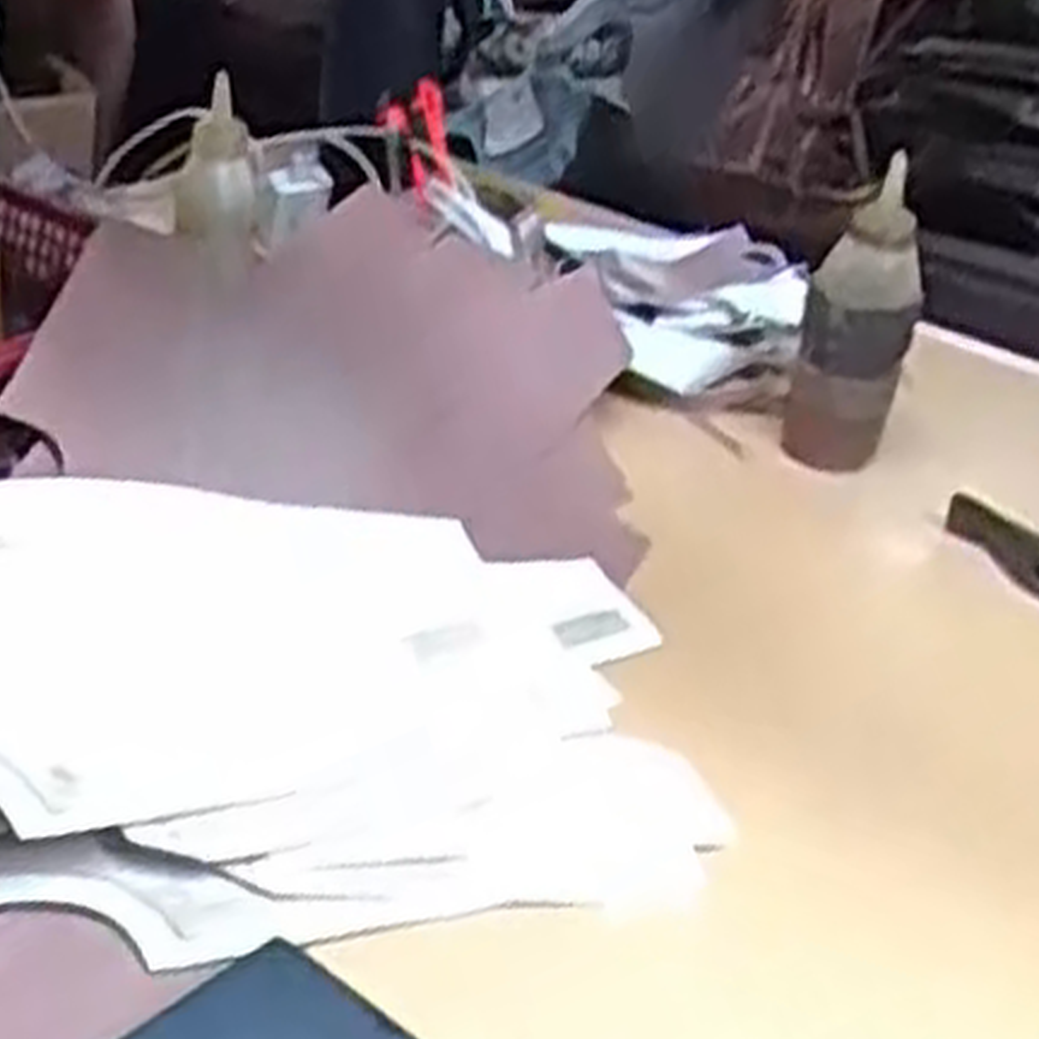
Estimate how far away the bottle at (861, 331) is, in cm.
81.7
